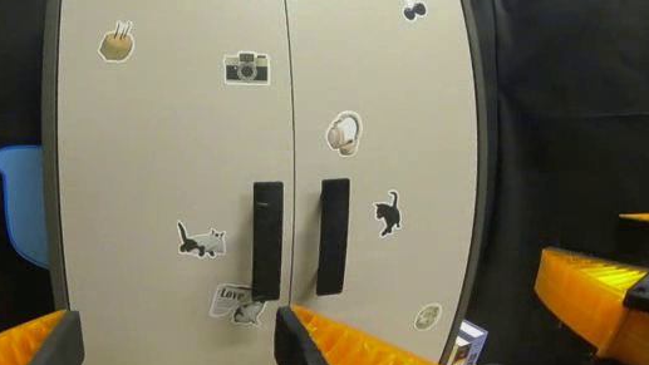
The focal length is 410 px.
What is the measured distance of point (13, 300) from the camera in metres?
0.697

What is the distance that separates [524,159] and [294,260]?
925 mm

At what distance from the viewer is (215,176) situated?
418 mm

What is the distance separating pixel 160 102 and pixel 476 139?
40.0 cm

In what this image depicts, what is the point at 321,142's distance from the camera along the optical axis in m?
0.450

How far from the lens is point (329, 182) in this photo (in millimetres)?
420

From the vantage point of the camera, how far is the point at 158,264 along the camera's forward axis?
41.3 cm

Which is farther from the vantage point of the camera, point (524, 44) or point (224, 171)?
point (524, 44)

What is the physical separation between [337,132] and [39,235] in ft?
2.225

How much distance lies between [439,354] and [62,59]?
26.82 inches

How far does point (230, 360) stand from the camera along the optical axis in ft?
1.525

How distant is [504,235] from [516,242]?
5.3 centimetres

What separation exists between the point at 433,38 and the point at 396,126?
0.142 meters

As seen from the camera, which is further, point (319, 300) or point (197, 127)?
point (319, 300)

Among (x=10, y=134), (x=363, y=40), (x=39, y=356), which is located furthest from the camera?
(x=10, y=134)

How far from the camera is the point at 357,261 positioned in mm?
484

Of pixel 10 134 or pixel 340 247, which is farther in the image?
pixel 10 134

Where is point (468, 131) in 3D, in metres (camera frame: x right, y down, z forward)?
(0.196, -0.067, 0.512)

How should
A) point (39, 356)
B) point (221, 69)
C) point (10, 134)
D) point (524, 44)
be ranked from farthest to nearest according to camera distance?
point (524, 44)
point (10, 134)
point (221, 69)
point (39, 356)

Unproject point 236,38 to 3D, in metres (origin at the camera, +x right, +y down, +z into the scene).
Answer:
(-0.089, -0.175, 0.404)

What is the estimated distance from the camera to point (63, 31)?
33.6 centimetres

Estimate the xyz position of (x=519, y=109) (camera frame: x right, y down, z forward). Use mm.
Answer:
(603, -208, 1098)

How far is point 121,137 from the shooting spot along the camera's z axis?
378 millimetres
